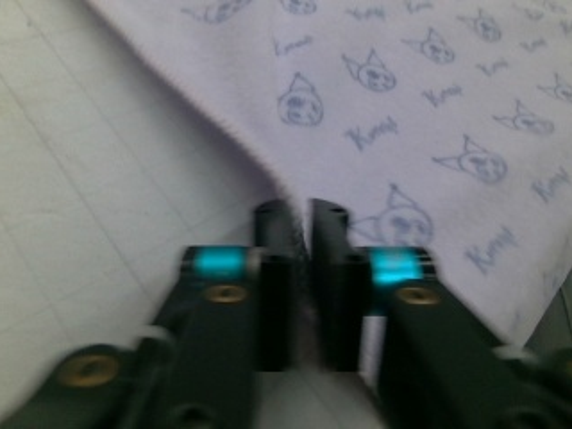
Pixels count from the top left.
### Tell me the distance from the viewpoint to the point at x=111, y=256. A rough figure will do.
Looks like 10 centimetres.

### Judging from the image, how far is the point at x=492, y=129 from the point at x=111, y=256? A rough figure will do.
They're about 16 centimetres apart.

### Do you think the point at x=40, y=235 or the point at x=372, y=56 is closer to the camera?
That's the point at x=40, y=235.

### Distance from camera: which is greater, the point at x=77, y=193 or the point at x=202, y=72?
The point at x=202, y=72, by depth.

